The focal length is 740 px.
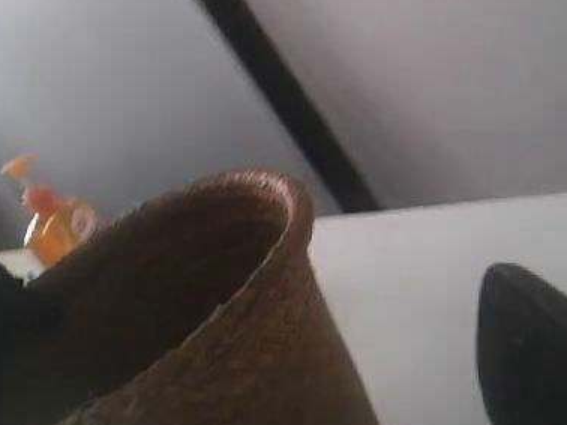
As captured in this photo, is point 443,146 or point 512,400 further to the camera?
point 443,146

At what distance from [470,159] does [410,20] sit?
20.8cm

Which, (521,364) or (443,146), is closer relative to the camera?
(521,364)

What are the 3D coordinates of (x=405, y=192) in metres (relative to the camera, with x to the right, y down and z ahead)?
(0.175, -0.029, 1.081)

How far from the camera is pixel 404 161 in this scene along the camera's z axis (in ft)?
3.433

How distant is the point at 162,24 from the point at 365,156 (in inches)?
13.81

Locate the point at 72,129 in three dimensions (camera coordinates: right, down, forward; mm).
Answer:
(-369, -143, 1269)

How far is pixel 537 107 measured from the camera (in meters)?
0.895

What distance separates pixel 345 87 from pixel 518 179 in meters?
0.250

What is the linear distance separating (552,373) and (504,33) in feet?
2.687

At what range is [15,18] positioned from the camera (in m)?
1.164

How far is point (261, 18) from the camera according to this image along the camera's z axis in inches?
39.27

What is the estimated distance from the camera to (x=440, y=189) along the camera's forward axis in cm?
105.0

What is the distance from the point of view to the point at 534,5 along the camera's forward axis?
2.690ft

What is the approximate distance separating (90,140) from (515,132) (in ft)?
2.315

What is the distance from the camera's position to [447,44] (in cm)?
89.7

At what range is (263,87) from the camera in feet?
3.513

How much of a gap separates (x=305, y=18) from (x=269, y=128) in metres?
0.176

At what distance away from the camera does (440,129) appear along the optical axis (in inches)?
38.79

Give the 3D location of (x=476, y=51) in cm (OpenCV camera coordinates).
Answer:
(22.9, -19.2, 88.6)
